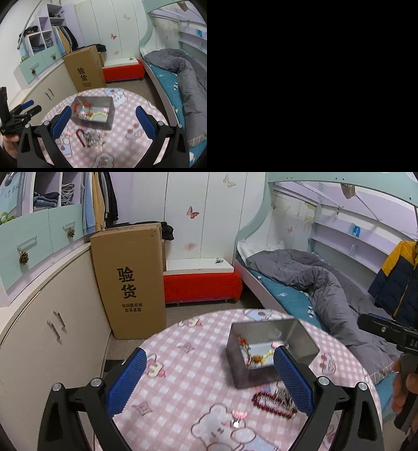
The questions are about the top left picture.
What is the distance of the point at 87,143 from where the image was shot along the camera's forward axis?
19.7 cm

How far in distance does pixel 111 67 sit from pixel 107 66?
0.081 m

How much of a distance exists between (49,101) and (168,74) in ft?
4.829

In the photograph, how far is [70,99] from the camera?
0.390m

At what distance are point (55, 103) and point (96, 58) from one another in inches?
32.19

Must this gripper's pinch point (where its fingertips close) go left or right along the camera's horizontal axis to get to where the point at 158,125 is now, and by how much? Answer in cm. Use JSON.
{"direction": "right", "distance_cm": 5.3}

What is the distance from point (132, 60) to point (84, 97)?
1.352m

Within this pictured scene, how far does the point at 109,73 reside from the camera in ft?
4.716

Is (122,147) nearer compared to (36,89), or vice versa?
(122,147)

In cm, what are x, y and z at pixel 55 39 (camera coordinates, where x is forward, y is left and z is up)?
(94.6, 74.9, 70.5)

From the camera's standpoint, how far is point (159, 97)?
3.331 feet

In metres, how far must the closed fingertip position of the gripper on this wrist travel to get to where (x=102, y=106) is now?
0.176

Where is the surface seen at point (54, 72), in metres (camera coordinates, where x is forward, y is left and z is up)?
(0.859, 0.615, 0.139)

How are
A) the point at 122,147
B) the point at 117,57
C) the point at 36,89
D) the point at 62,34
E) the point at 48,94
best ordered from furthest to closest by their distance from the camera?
the point at 117,57 > the point at 62,34 > the point at 48,94 > the point at 36,89 > the point at 122,147

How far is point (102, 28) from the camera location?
1.276 m

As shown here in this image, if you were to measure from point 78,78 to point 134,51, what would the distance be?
3.956 feet

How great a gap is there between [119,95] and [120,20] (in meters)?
1.487

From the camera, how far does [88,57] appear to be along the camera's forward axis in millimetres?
954

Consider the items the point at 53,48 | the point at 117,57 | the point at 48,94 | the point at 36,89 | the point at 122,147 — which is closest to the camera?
the point at 122,147

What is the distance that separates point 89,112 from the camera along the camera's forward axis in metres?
0.296

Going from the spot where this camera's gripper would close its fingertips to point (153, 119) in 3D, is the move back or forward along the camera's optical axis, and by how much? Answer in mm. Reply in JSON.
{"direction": "back", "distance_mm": 61}

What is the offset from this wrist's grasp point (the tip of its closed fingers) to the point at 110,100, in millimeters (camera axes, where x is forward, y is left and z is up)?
(133, -25, -18)

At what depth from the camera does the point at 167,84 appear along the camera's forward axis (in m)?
0.644

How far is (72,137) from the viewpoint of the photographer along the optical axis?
0.222m

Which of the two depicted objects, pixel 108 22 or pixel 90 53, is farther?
pixel 108 22

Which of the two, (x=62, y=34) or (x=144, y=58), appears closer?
(x=62, y=34)

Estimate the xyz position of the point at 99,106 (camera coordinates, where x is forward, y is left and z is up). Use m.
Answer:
(0.301, 0.013, -0.087)
